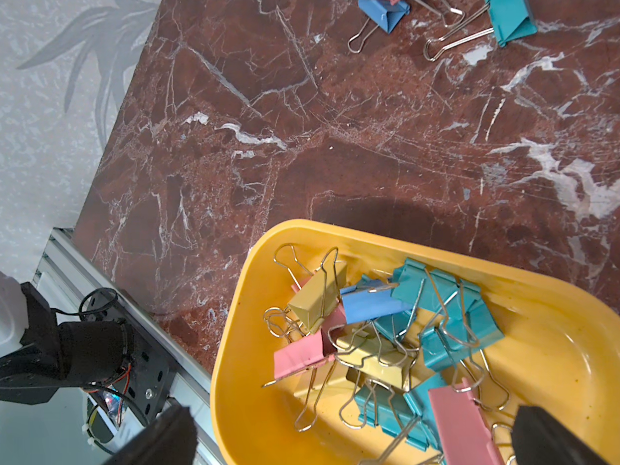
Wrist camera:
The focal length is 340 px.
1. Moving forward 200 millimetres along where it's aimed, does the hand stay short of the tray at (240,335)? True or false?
false
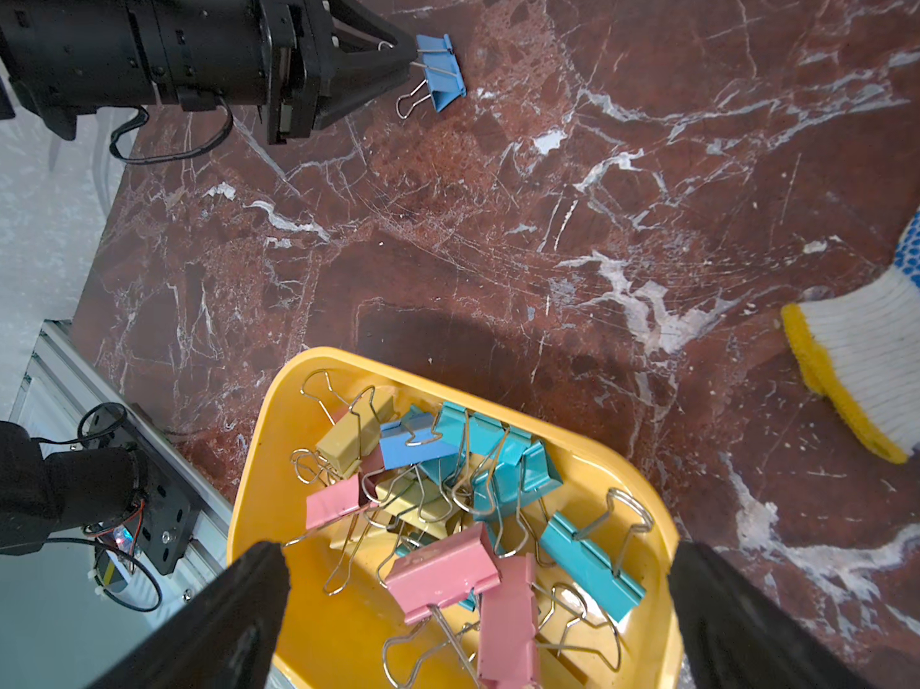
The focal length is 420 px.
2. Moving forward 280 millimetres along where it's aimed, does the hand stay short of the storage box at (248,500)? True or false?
false
